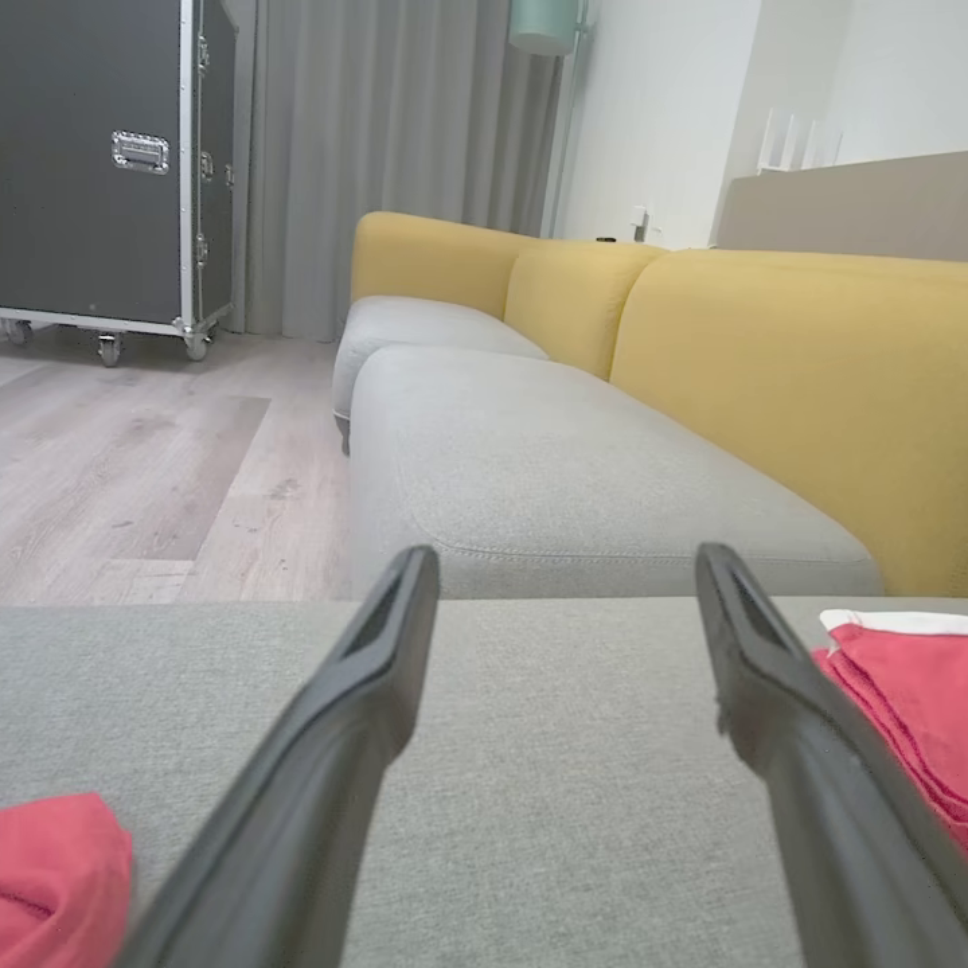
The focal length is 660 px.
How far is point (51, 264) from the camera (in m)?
2.022
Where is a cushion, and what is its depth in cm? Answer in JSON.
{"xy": [523, 468], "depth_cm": 72.8}
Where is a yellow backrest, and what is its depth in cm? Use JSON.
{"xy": [959, 398], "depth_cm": 73.2}
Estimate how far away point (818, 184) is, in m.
1.455
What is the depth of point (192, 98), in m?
2.002
